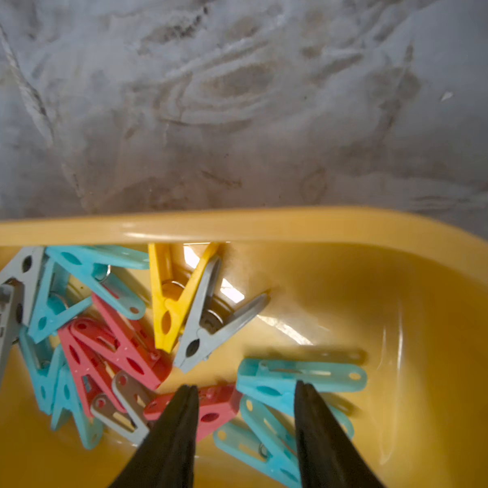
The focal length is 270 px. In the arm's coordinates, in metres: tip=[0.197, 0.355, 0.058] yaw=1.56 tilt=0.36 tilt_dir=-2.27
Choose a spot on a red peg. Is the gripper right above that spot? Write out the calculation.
Red peg: at (213, 406)
Where the gripper would land: (271, 337)
Offset right in the picture ≈ -0.026 m
Offset up in the picture ≈ -0.032 m
Picture right, in the arm's axes = (cos(yaw), sin(yaw)) = (cos(1.56), sin(1.56)) = (0.011, 1.000)
Picture up, in the arm's axes = (-sin(yaw), cos(yaw)) = (-1.000, 0.011)
Move = offset right · picture right + offset up · picture up = -0.026 · (0.011, 1.000) + (-0.032) · (-1.000, 0.011) = (0.032, -0.026) m
Goal = tip + move = (0.197, 0.355) + (0.032, -0.026) = (0.229, 0.329) m
Distance to move = √(0.032² + (-0.026)²) = 0.041 m
Lined up (within 0.02 m)? 0.041 ≥ 0.02, so no
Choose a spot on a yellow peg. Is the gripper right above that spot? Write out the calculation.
Yellow peg: at (169, 303)
Where the gripper would land: (271, 337)
Offset right in the picture ≈ -0.045 m
Offset up in the picture ≈ 0.018 m
Picture right, in the arm's axes = (cos(yaw), sin(yaw)) = (cos(1.56), sin(1.56)) = (0.011, 1.000)
Picture up, in the arm's axes = (-sin(yaw), cos(yaw)) = (-1.000, 0.011)
Move = offset right · picture right + offset up · picture up = -0.045 · (0.011, 1.000) + 0.018 · (-1.000, 0.011) = (-0.018, -0.045) m
Goal = tip + move = (0.197, 0.355) + (-0.018, -0.045) = (0.179, 0.310) m
Distance to move = √((-0.018)² + (-0.045)²) = 0.048 m
Lined up (within 0.02 m)? 0.048 ≥ 0.02, so no
